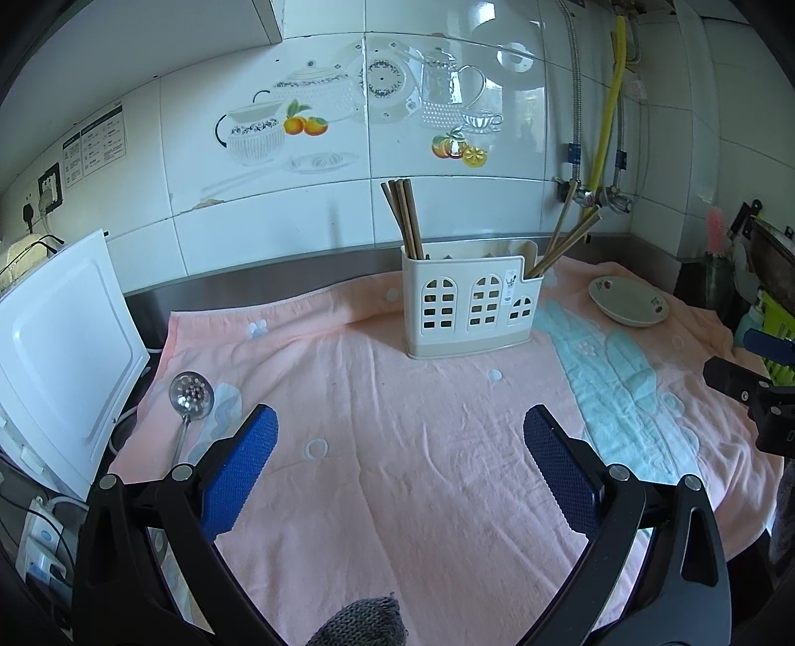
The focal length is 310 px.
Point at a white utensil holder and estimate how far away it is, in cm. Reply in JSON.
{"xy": [467, 299], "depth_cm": 37.6}
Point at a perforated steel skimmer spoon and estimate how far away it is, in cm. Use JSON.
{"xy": [192, 395], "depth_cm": 31.2}
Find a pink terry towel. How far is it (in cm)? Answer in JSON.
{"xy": [429, 503], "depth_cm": 23.9}
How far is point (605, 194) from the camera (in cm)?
50.5
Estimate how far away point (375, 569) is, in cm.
18.5
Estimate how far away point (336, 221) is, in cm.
45.5
